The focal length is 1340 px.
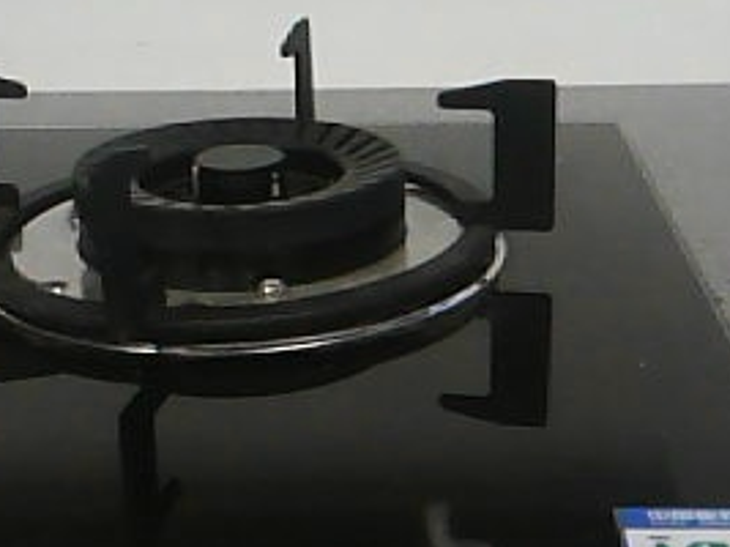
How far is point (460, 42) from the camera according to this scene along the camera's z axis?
0.708 meters

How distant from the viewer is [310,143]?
1.544 feet

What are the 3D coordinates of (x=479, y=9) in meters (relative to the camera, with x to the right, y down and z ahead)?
(0.060, -0.137, 0.701)

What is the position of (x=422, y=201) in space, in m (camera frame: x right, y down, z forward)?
(0.020, -0.025, 0.469)

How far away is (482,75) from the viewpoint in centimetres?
71.3

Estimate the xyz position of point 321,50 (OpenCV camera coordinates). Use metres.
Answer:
(-0.023, -0.117, 0.711)

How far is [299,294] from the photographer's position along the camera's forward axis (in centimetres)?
39.9

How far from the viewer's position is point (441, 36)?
70.7cm

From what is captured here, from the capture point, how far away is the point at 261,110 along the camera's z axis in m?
0.667

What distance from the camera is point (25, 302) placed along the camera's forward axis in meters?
0.395

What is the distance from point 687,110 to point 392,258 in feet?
0.917

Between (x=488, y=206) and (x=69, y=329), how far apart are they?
13.8 centimetres

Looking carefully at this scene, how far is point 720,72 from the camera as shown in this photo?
2.327 feet

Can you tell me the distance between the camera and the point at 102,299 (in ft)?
1.302

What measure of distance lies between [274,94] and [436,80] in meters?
0.086

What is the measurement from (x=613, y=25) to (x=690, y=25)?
0.040 meters
